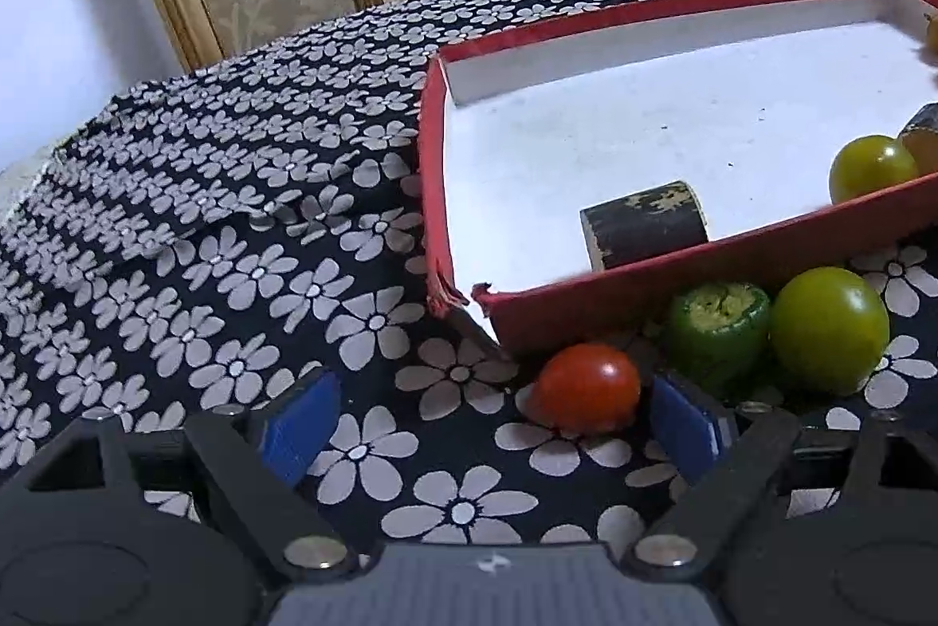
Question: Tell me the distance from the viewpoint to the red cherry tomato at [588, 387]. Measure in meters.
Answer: 0.149 m or so.

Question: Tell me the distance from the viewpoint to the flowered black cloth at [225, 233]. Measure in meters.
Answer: 0.285 m or so.

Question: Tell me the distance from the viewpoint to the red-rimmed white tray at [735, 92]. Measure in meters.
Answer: 0.279 m or so.

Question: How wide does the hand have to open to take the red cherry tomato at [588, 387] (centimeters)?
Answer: About 2.7 cm, judging by the image.

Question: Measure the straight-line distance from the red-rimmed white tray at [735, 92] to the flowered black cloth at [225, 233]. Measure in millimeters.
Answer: That's roughly 269 mm.

